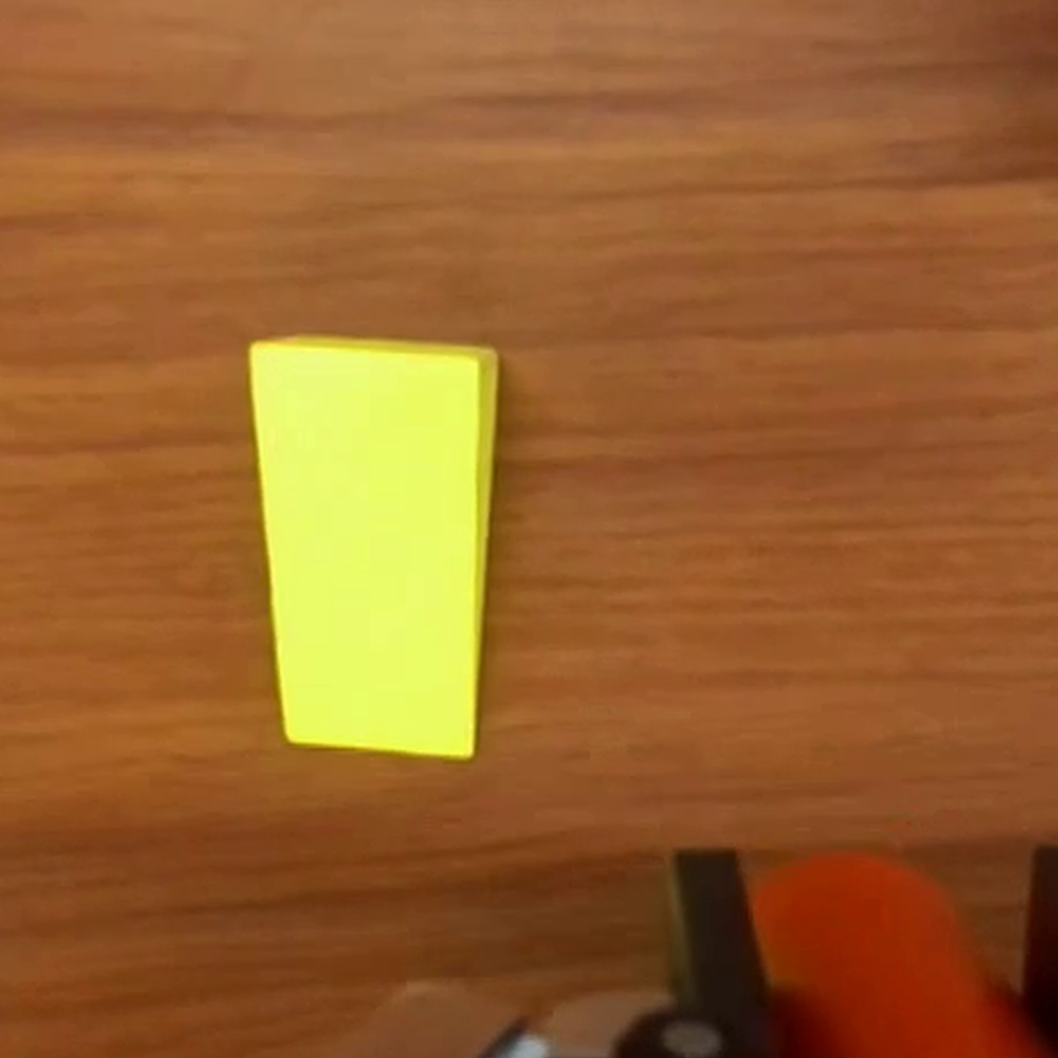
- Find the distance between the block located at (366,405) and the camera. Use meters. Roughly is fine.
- 0.22 metres
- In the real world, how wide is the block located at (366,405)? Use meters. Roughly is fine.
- 0.03 metres
